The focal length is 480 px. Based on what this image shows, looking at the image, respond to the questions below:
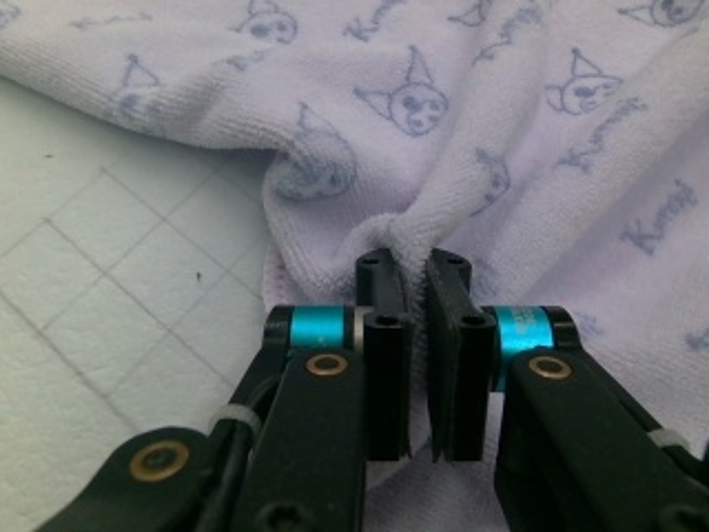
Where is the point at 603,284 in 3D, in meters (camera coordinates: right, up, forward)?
(0.055, -0.004, 0.105)

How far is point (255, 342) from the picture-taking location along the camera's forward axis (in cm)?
11.3

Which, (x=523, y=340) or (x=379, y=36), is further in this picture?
(x=379, y=36)

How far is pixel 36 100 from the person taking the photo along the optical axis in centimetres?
14.1

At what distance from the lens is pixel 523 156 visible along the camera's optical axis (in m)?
0.12

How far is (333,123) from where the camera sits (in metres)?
0.12

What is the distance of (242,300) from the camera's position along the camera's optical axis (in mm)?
118

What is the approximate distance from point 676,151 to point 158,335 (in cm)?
13.8

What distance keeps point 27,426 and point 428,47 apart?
0.14m

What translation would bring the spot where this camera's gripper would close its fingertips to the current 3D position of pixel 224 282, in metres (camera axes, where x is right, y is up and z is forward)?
(-0.043, 0.003, 0.006)

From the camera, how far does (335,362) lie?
72 mm

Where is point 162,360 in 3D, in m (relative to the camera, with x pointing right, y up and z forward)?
(-0.044, -0.022, 0.112)

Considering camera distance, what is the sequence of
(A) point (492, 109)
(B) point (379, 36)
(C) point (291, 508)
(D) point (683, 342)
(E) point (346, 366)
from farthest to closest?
(B) point (379, 36) > (A) point (492, 109) > (D) point (683, 342) > (E) point (346, 366) > (C) point (291, 508)

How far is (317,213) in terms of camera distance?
113 mm

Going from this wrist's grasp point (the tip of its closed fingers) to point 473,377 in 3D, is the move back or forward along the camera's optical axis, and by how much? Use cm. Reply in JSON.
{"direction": "back", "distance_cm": 3.6}

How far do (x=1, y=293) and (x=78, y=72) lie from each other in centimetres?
6.3

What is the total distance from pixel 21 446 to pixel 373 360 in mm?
83

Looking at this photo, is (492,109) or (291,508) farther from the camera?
(492,109)

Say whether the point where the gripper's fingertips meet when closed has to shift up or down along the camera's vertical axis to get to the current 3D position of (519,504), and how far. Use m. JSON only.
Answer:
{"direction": "down", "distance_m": 0.028}

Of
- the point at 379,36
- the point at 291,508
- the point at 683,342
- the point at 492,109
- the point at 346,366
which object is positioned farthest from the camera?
the point at 379,36

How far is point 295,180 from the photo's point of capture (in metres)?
0.11

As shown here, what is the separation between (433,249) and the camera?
4.05 inches

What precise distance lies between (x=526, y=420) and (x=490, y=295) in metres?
0.04

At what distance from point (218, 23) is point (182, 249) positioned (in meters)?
0.07

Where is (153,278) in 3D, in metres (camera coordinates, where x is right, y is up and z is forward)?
(-0.050, -0.003, 0.120)

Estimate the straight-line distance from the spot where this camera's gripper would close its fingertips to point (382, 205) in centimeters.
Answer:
2.2

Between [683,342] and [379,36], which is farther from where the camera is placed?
[379,36]
